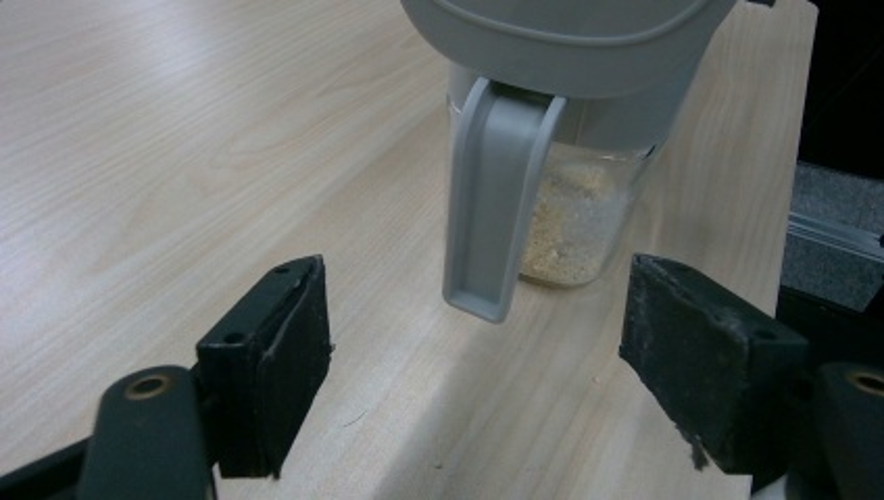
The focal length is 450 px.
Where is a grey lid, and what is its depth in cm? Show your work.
Pixel: (586, 48)
Edges: (436, 48), (703, 48)
Span in the image = 703 − 436 = 267 px
Actual span ≈ 5.9 cm
Depth = focal length × actual span / span in the image = 450 × 5.9 / 267 = 9.9 cm
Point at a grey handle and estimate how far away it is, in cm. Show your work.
Pixel: (511, 115)
Edges: (452, 189), (530, 210)
Span in the image = √((530 − 452)² + (210 − 189)²) = 81 px
Actual span ≈ 2.1 cm
Depth = focal length × actual span / span in the image = 450 × 2.1 / 81 = 11.7 cm
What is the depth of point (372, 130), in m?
0.256
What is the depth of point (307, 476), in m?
0.136
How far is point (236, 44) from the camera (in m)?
0.326
